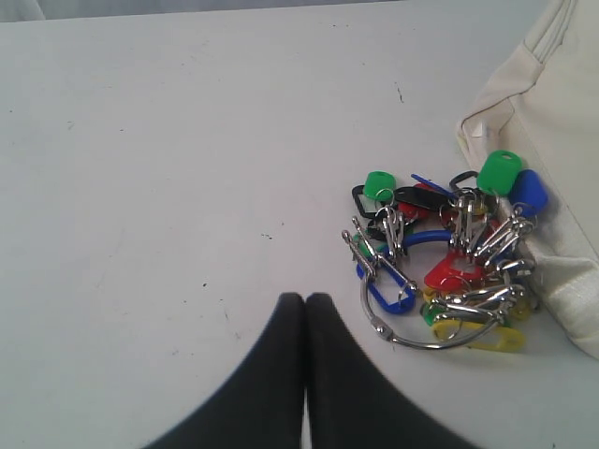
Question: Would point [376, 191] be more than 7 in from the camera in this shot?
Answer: Yes.

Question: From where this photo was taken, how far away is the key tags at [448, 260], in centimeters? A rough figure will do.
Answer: 28 cm.

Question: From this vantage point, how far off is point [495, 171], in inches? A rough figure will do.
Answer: 12 in.

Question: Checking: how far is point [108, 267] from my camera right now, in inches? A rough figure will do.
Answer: 12 in.

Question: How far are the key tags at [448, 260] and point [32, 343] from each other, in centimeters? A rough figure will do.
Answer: 25 cm.

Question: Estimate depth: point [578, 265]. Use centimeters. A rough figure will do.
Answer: 25 cm.

